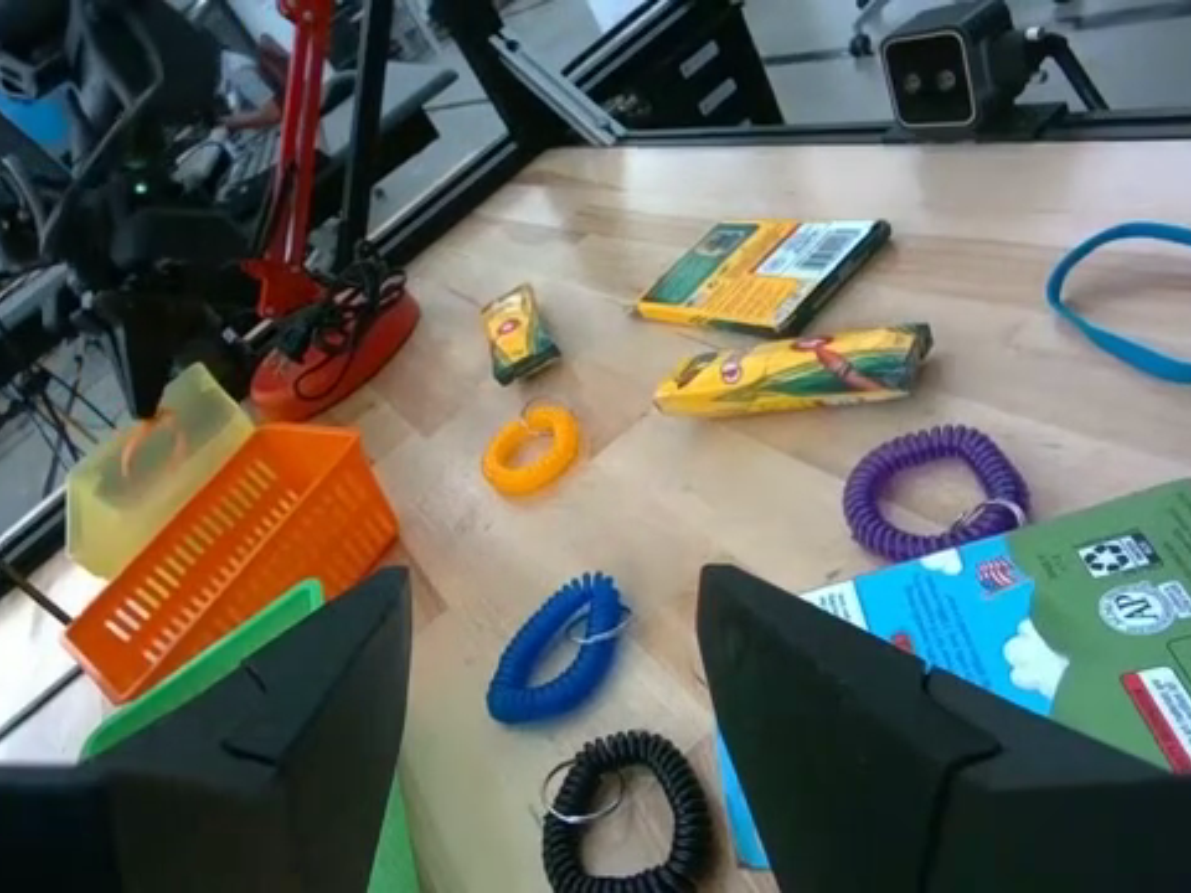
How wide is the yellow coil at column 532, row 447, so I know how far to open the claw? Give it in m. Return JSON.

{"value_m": 0.051}

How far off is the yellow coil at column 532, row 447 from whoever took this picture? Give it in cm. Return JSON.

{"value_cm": 38.7}

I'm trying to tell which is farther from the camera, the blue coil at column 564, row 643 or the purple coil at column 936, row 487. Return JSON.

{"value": "blue coil"}

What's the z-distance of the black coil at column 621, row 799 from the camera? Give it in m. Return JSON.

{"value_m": 0.226}

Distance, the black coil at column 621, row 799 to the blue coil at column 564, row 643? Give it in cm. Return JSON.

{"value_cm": 6.5}

